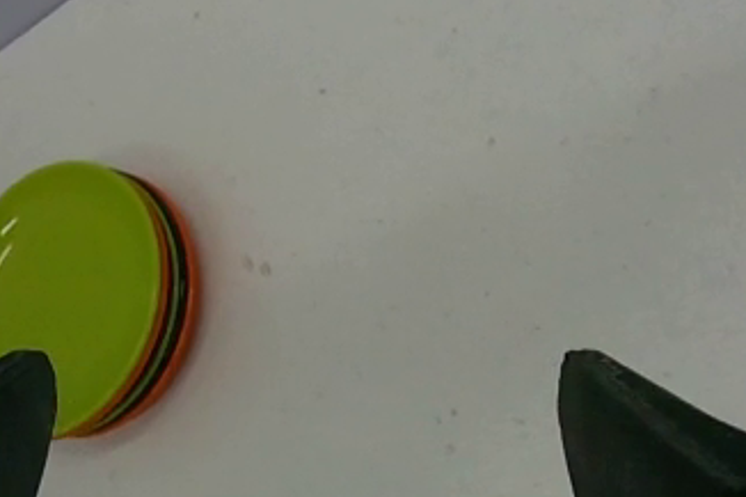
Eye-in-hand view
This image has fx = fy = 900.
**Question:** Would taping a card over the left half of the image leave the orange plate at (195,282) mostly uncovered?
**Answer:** no

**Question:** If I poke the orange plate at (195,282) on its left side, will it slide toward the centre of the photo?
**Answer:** yes

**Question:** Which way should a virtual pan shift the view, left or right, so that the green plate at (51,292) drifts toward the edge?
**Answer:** right

